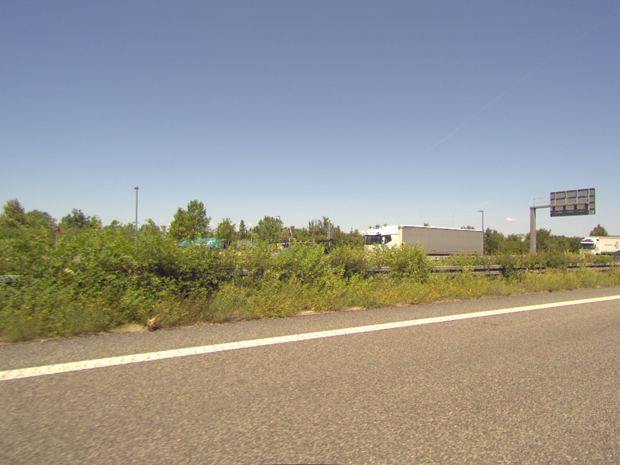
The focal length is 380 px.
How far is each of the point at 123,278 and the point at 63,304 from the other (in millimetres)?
1357

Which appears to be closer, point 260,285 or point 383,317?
point 383,317

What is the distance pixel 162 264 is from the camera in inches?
283

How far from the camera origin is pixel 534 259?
14.0 meters

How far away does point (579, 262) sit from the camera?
46.5 feet

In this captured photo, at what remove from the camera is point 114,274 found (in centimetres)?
661

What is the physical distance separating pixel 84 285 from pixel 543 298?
1046 centimetres

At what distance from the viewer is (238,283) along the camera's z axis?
25.7 feet

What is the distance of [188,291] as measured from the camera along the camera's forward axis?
7.12 metres

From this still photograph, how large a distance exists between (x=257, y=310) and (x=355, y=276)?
10.2ft

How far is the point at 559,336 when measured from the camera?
19.5 ft

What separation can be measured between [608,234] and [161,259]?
9392cm

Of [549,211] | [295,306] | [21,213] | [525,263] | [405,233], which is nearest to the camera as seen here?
[295,306]

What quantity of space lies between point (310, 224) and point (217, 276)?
2159 inches

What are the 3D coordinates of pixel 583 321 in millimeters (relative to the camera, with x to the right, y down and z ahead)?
(4997, 1566, 7006)

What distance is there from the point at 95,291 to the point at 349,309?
4.64 metres

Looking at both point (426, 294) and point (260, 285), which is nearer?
point (260, 285)

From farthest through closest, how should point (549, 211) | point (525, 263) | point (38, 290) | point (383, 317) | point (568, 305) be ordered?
point (549, 211), point (525, 263), point (568, 305), point (383, 317), point (38, 290)

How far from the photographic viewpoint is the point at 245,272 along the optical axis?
824cm

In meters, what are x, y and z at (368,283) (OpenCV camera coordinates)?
(1.39, 1.17, 9.11)

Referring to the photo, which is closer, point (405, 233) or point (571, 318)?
point (571, 318)

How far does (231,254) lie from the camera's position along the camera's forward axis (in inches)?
321

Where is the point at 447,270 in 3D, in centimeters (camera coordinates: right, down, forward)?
(412, 110, 1145)
